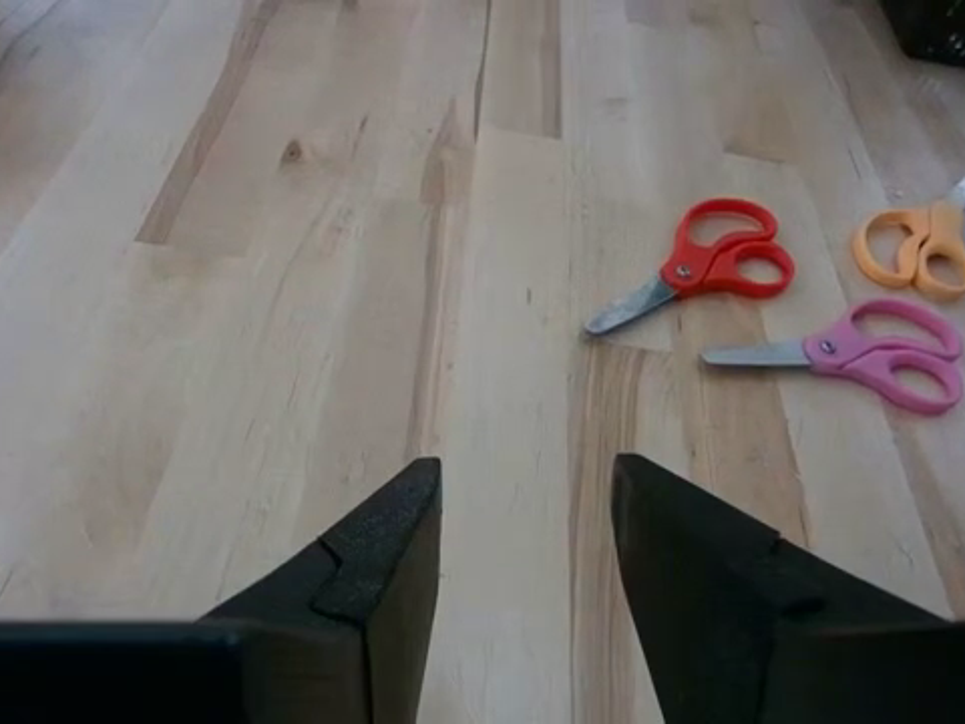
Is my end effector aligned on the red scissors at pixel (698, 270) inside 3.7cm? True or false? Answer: false
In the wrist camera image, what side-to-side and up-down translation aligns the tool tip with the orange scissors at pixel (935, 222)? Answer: 22.2cm right, then 1.4cm up
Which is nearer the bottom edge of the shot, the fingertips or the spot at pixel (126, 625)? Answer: the spot at pixel (126, 625)
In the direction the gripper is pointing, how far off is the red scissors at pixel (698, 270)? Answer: 17.9cm
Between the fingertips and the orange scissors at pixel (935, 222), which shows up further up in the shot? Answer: the orange scissors at pixel (935, 222)
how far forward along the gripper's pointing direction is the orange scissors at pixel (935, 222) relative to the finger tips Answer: 23.2cm
